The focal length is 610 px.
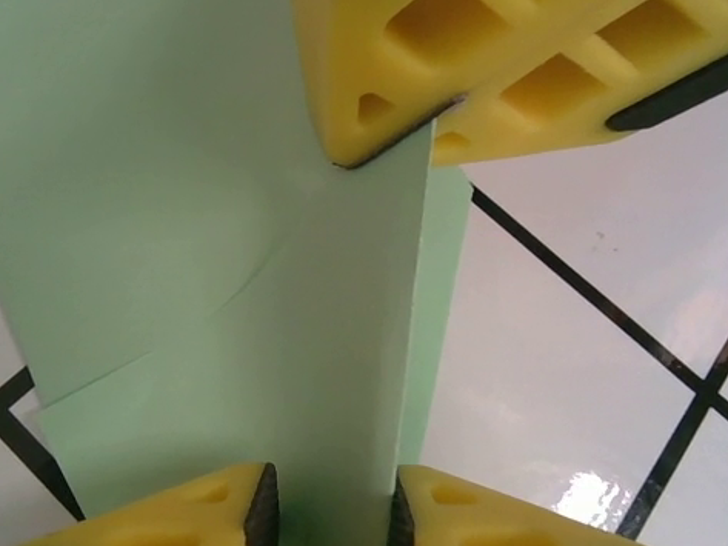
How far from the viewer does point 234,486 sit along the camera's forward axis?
0.081 metres

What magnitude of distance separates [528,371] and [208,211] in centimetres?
7.3

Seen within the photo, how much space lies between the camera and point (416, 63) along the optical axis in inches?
2.73

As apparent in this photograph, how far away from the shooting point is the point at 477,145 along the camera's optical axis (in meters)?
0.086

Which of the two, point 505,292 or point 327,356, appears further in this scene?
point 505,292

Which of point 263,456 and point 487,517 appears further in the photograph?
point 263,456

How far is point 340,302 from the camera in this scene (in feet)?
0.352

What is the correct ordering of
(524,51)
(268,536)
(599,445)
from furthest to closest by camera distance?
(599,445) > (268,536) > (524,51)

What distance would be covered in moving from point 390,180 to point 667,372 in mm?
80

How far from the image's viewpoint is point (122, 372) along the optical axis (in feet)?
0.352

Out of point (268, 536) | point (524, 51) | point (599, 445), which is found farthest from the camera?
point (599, 445)

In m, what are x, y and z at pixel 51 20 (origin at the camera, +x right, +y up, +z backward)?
(-0.070, 0.057, -0.131)

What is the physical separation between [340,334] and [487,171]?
6.0cm

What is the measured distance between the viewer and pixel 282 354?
0.111 meters

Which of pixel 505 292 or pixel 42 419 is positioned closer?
pixel 42 419

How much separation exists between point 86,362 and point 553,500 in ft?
0.296

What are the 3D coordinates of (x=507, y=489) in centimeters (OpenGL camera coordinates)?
(2.7, -4.1, -11.6)

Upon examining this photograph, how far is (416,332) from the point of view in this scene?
124mm

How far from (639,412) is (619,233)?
0.041m

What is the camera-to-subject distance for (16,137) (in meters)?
0.119

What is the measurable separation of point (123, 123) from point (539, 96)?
0.286 feet

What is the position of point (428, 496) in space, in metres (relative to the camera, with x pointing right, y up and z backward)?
(0.008, -0.029, -0.080)

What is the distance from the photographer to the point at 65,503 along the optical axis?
98mm
